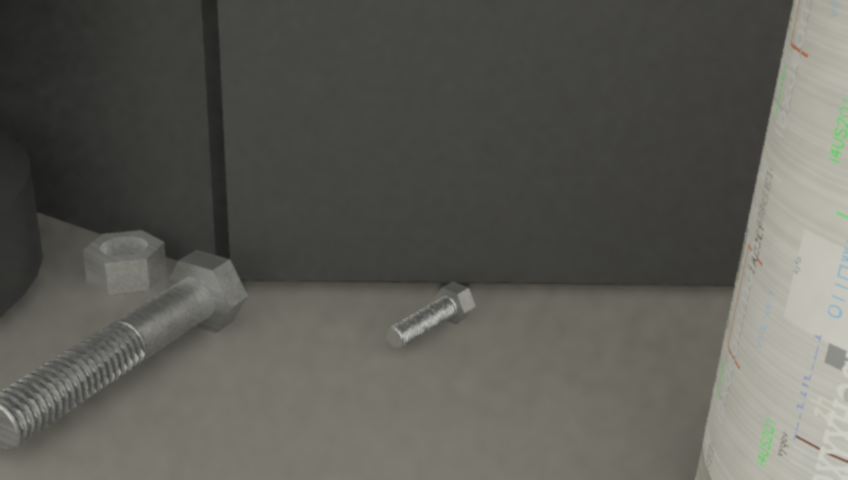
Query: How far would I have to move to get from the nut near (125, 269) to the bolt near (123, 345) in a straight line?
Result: Around 0.049 meters
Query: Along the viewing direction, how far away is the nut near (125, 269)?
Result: Around 0.267 meters
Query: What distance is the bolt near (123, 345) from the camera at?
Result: Around 0.223 meters
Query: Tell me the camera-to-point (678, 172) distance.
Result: Around 0.267 meters
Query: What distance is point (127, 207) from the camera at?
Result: Around 0.292 meters
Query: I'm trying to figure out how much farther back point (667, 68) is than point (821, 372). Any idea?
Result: Around 0.101 meters
